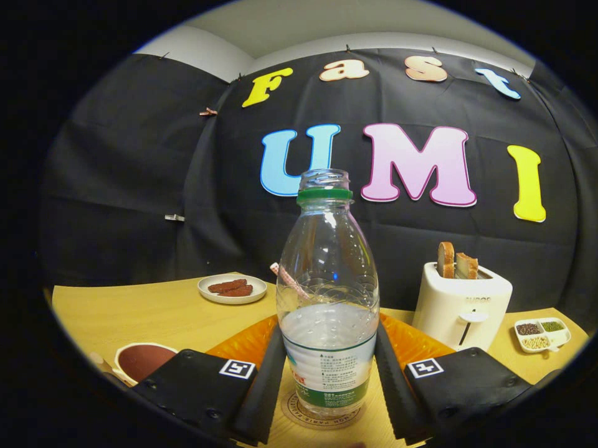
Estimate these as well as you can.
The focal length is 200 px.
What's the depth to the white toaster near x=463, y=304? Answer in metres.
Somewhere near 0.155 metres.
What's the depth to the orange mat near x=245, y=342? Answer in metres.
Somewhere near 0.094 metres.
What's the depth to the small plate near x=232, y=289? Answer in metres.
Somewhere near 0.523 metres.
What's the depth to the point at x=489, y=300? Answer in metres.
Somewhere near 0.137 metres.
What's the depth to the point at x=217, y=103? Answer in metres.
Somewhere near 1.101 metres.
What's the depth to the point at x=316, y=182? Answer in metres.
Somewhere near 0.104 metres.
